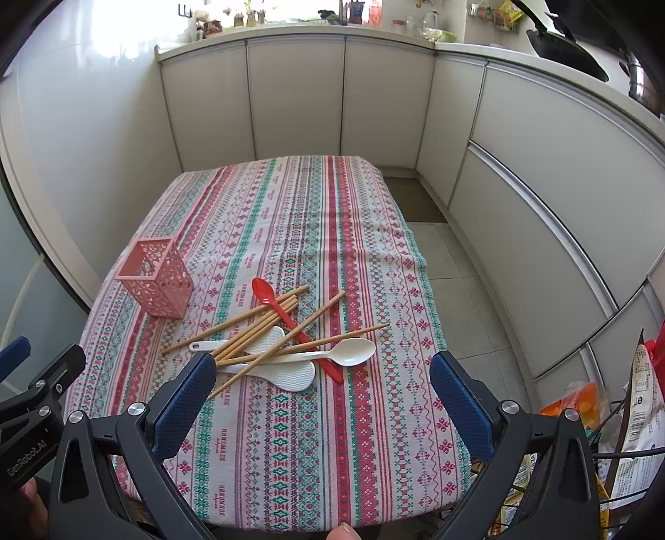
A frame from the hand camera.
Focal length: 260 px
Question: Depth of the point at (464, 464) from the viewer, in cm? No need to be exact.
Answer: approximately 21 centimetres

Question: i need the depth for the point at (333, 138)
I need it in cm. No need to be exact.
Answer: approximately 104 centimetres

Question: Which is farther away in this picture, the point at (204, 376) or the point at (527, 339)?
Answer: the point at (527, 339)

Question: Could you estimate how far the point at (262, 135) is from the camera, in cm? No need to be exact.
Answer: approximately 100 centimetres

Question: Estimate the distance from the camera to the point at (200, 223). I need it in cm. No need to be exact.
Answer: approximately 48 centimetres

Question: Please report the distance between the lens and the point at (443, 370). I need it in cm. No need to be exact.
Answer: approximately 10 centimetres

